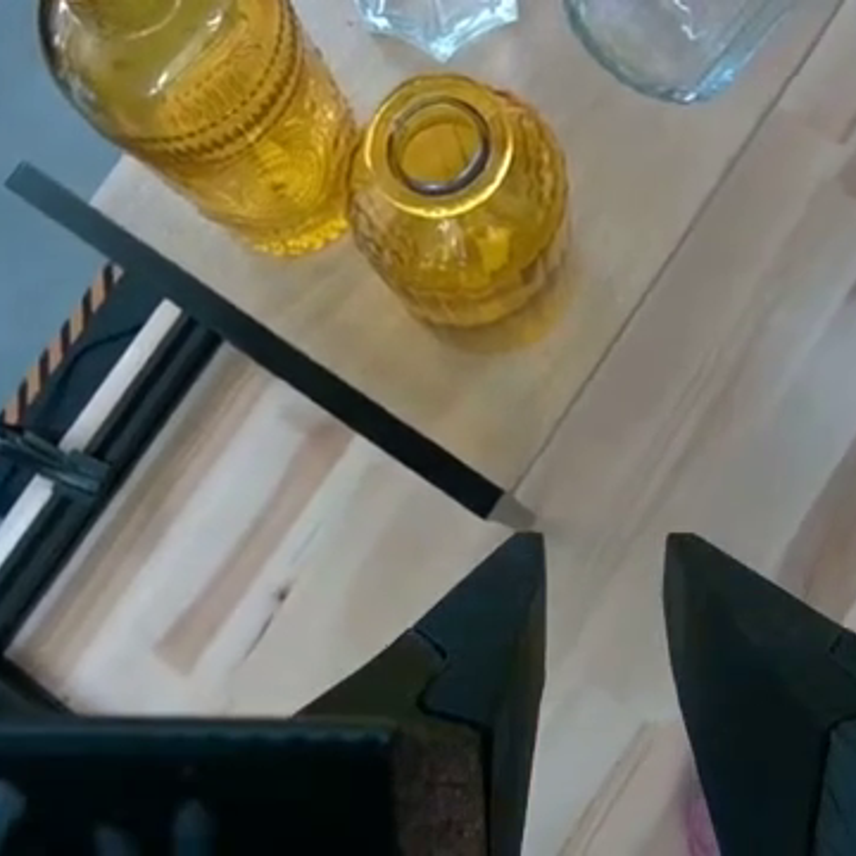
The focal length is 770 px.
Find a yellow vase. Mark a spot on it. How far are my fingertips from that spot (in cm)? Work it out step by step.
Where the fingertips would meet: at (616, 569), depth ≈ 11.0 cm
Yellow vase: at (457, 210), depth ≈ 18.3 cm
Forward = object depth − fingertip depth = 18.3 − 11.0 = 7.3 cm
Right of the fingertips ≈ -3.1 cm
Down from the fingertips ≈ -7.3 cm
Straight-line distance = √(forward² + right² + down²) = √(7.3² + (-3.1)² + (-7.3)²) = 10.8 cm
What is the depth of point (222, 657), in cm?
41.2
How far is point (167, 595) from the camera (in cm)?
41.8
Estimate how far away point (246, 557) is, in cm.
41.8
